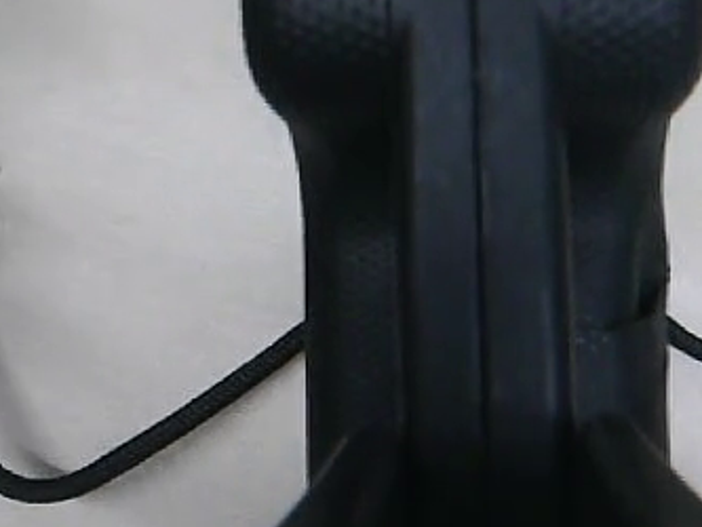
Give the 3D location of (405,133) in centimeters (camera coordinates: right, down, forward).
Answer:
(0.6, -1.4, 11.6)

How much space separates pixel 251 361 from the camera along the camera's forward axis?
329 millimetres

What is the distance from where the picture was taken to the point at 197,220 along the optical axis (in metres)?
0.334

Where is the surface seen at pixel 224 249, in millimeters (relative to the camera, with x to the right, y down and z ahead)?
(-40, -4, 333)

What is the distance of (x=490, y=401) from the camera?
0.363ft

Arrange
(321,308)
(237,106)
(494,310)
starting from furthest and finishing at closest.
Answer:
(237,106)
(321,308)
(494,310)

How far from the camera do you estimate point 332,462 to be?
0.108m

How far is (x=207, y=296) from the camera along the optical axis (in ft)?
1.092

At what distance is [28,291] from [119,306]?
0.029 meters

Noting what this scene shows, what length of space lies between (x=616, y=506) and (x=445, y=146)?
43mm

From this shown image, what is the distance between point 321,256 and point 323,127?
0.068 ft

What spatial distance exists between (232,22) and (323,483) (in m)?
0.253

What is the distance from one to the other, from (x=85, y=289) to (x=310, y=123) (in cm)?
22.6

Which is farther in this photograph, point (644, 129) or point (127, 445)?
point (127, 445)

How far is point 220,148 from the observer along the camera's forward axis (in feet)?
1.092

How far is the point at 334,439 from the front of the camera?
5.50 inches

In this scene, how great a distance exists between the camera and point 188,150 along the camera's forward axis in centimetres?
33.4

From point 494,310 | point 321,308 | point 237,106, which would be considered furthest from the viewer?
point 237,106

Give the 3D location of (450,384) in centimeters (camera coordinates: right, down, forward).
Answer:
(1.1, 1.3, 11.2)

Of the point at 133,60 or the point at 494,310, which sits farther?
the point at 133,60

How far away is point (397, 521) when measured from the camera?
106mm

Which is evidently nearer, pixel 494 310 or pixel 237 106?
pixel 494 310

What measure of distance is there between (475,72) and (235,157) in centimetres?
22.4
